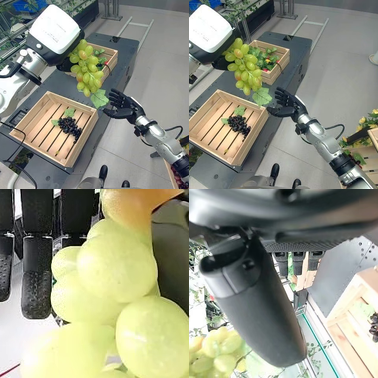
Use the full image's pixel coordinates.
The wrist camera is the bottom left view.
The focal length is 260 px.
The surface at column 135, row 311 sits 0.07 metres from the camera.
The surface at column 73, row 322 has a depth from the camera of 0.09 metres.
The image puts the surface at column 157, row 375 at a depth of 0.07 metres.
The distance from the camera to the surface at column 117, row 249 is 0.08 metres.
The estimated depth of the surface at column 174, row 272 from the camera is 0.08 metres.
